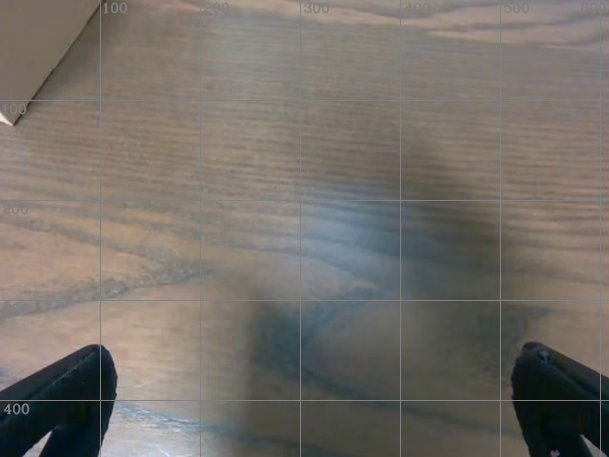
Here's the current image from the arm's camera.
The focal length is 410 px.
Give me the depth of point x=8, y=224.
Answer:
about 19.9 centimetres
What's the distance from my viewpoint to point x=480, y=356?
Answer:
about 17.7 centimetres
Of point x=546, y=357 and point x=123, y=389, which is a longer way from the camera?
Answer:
point x=123, y=389
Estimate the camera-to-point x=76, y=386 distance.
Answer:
about 8.1 centimetres
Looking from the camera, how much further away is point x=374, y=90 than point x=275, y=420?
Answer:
about 8.0 centimetres
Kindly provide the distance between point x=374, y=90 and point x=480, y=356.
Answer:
about 15.6 centimetres
